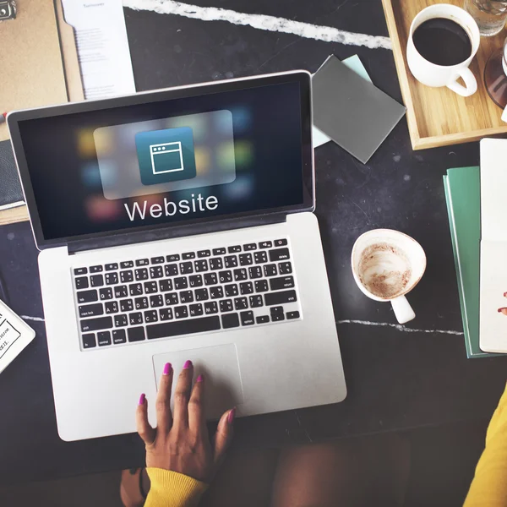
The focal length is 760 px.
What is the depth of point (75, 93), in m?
0.99
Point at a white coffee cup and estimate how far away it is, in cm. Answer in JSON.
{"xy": [389, 268], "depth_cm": 94.8}
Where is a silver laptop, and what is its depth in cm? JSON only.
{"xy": [180, 248], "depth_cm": 94.1}
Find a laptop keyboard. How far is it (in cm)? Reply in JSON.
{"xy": [186, 293], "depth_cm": 93.1}
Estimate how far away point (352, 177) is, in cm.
98.4
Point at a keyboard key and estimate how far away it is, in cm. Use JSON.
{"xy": [182, 327], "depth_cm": 92.7}
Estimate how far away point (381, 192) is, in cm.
98.2
